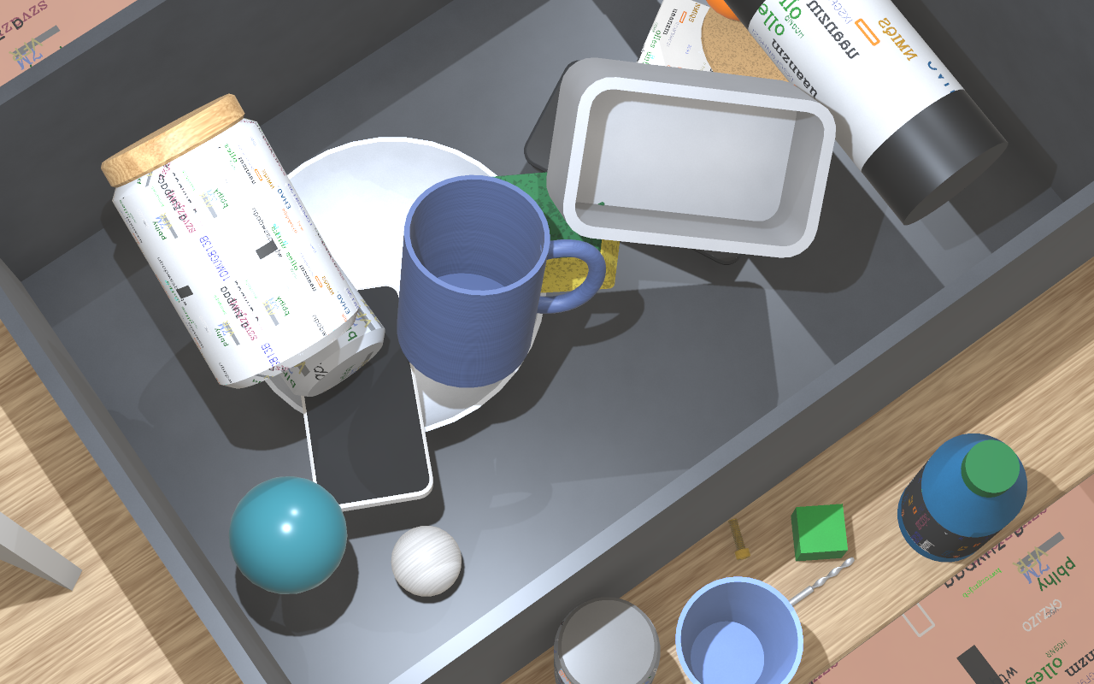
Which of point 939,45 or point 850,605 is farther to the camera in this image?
point 939,45

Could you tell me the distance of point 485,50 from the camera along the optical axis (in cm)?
131.7

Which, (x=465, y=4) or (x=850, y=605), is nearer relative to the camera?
(x=850, y=605)

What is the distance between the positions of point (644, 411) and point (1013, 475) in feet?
0.830

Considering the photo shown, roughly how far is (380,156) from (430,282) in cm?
21.4

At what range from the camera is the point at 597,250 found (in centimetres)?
109.7

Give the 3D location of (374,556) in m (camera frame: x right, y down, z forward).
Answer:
(-0.107, 0.133, 1.223)

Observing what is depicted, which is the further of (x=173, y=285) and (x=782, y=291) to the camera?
(x=782, y=291)

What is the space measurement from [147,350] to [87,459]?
79 mm

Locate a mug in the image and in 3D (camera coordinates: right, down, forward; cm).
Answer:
(479, 255), at (-3.9, -5.1, 114.8)

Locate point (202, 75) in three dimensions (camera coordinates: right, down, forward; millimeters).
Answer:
(-208, -161, 1193)

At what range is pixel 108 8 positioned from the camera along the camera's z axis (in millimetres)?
2347

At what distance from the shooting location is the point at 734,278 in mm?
1272

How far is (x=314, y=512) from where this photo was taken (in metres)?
1.096

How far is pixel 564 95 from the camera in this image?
1.117 meters

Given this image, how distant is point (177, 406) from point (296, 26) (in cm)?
25.1

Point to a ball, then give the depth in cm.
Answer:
[287,534], 108.7 cm

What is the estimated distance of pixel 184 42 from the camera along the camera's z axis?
114.3 centimetres

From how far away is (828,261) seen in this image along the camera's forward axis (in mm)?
1274
